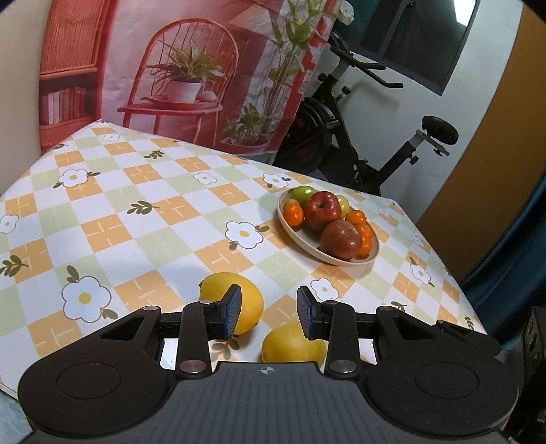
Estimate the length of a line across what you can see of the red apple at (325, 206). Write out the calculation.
Actual size ≈ 6.2 cm
Opposite edges: (305, 220), (337, 199)
Size in the image = √((337 − 305)² + (220 − 199)²) = 38 px
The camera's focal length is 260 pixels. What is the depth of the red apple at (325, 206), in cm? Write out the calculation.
Depth = focal length × actual size ÷ size in the image = 260 × 6.2 ÷ 38 = 42.4 cm
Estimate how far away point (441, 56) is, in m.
1.021
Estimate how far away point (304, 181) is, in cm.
58.4
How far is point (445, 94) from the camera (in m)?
1.043
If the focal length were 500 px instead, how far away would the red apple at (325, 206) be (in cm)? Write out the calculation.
Depth = focal length × actual size ÷ size in the image = 500 × 6.2 ÷ 38 = 81.6 cm
